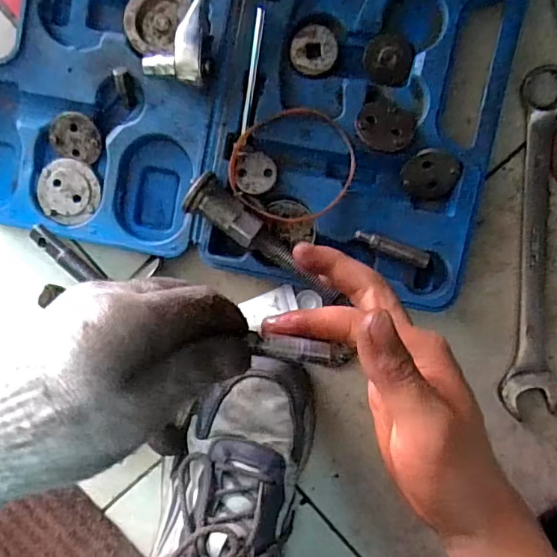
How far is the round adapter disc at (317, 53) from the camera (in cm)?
38.0
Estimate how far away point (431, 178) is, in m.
0.370
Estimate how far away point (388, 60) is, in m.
0.377
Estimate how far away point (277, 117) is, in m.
0.367
